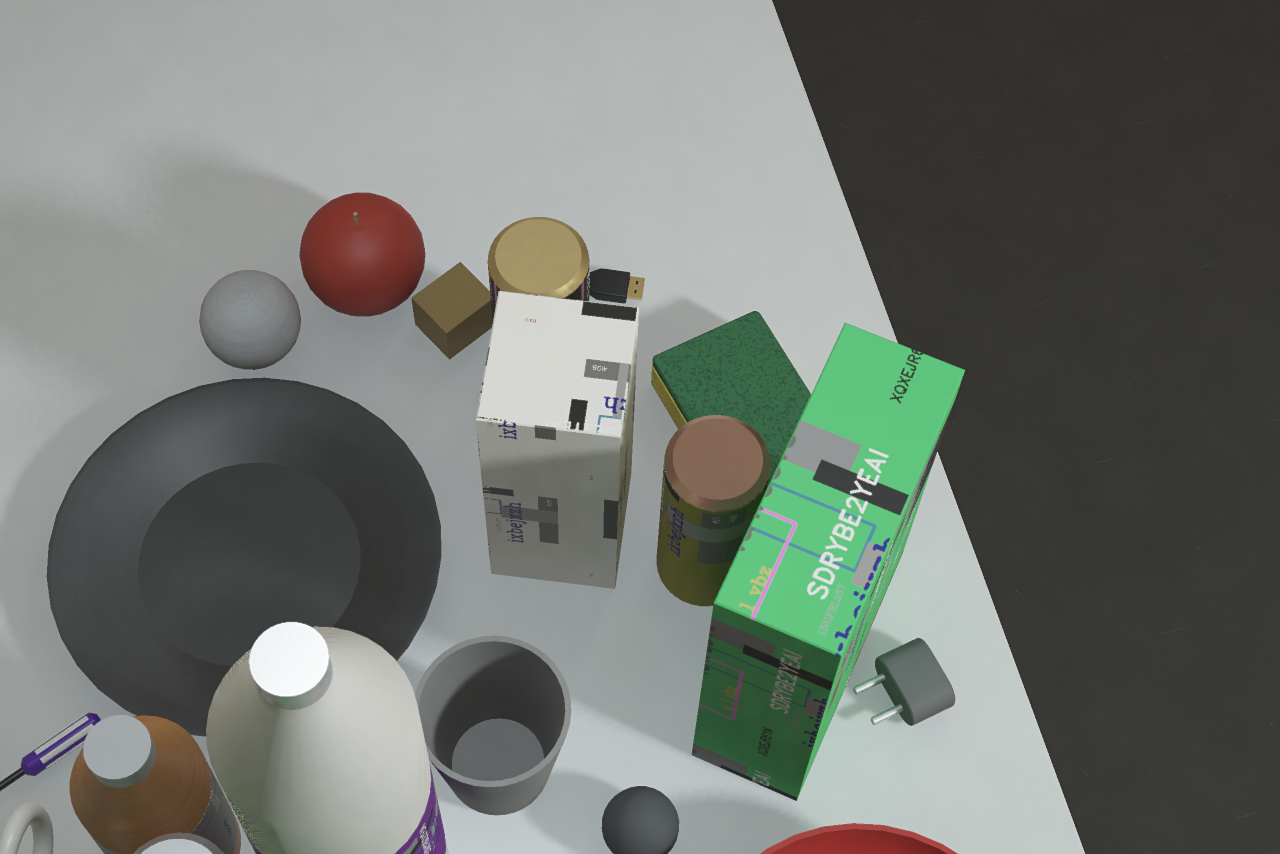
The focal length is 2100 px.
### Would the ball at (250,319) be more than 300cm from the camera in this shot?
no

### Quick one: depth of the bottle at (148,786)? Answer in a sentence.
The image puts the bottle at (148,786) at a depth of 95.6cm.

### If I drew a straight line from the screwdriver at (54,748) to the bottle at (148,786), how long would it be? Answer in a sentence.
The estimated distance from the bottle at (148,786) to the screwdriver at (54,748) is 16.1cm.

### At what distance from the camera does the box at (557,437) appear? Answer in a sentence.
Looking through the camera, the box at (557,437) is about 99.7cm away.

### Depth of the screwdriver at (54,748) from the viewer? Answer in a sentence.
Relative to the camera, the screwdriver at (54,748) sits at a depth of 109.5cm.

